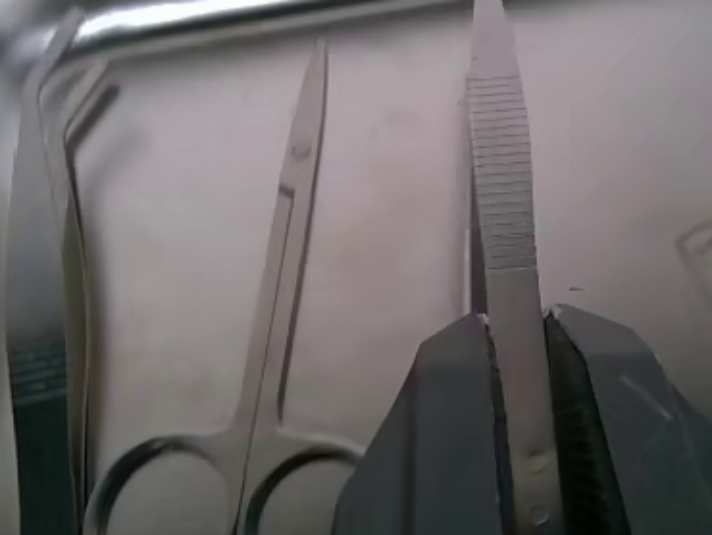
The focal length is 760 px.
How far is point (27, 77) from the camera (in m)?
0.15
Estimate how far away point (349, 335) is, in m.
0.13
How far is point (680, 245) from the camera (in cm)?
13.7
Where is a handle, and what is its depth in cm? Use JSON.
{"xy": [218, 451], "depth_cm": 11.7}
